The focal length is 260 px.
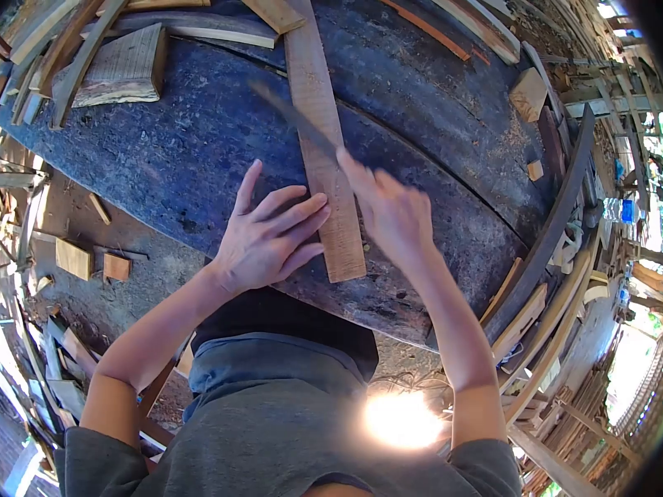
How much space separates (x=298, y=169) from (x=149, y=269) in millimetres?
960

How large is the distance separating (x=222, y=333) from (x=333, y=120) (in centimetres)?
36.9

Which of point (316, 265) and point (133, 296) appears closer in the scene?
point (316, 265)

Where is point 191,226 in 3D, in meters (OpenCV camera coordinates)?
(-0.178, -0.029, 0.291)

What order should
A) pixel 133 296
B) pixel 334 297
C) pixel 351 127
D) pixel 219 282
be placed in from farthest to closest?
pixel 133 296 → pixel 334 297 → pixel 351 127 → pixel 219 282

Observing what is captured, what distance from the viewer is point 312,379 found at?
0.319 meters

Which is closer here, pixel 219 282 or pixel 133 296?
pixel 219 282

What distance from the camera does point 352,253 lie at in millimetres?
328

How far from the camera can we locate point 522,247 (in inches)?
16.62

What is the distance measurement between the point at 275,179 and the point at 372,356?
350 mm

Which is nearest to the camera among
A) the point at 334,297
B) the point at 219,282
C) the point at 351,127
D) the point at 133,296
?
the point at 219,282

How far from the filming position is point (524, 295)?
396 millimetres

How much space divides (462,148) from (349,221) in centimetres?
23.4

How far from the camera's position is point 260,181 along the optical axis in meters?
0.298

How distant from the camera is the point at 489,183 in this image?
374 mm

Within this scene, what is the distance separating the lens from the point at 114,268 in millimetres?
824

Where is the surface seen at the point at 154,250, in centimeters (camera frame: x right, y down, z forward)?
(-74.0, 0.8, 88.5)

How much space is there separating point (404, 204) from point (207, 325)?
0.363m

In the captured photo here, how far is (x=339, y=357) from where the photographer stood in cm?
37.4

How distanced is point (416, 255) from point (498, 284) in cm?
27.2

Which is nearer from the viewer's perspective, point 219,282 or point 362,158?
point 219,282

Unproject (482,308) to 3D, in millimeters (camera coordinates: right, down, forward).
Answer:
(285, 111, 410)

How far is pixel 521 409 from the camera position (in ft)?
1.366
